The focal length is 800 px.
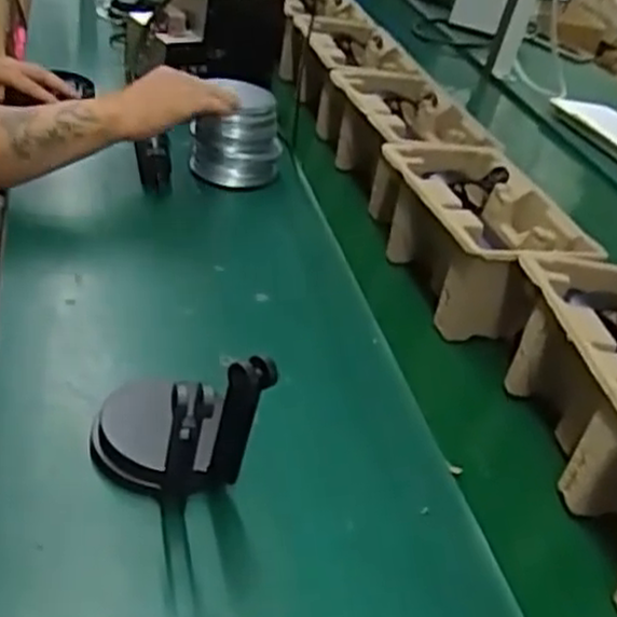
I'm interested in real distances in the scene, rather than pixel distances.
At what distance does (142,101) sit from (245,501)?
458 millimetres

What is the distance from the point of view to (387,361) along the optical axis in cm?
71.1

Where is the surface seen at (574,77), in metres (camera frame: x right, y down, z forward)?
(0.541, -0.472, 1.715)

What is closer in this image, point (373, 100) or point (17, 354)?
point (17, 354)

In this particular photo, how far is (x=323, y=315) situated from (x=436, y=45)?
110.8 cm

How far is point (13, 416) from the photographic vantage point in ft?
1.858

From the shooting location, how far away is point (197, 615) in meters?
0.469

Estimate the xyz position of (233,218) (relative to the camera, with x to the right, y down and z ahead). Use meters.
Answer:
(-0.084, -0.099, 0.886)

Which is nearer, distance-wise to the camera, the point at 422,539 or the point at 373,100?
the point at 422,539

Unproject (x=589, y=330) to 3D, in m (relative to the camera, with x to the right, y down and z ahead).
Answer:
(0.215, 0.018, 0.633)

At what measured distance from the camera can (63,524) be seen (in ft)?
1.635

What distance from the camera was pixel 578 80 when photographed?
173.0 centimetres

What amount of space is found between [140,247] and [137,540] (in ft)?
1.312

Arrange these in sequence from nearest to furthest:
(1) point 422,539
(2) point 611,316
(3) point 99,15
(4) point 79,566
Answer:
(4) point 79,566, (1) point 422,539, (2) point 611,316, (3) point 99,15

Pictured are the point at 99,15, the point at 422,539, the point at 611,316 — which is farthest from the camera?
the point at 99,15

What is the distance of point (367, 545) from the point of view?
54.7 centimetres

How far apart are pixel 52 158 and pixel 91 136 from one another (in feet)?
0.148

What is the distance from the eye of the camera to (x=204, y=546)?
20.30 inches

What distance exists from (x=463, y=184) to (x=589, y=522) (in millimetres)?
371

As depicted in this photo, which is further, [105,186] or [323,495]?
[105,186]

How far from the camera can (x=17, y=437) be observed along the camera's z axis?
1.800 feet

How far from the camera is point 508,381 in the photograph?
72.9cm

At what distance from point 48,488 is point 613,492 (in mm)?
399
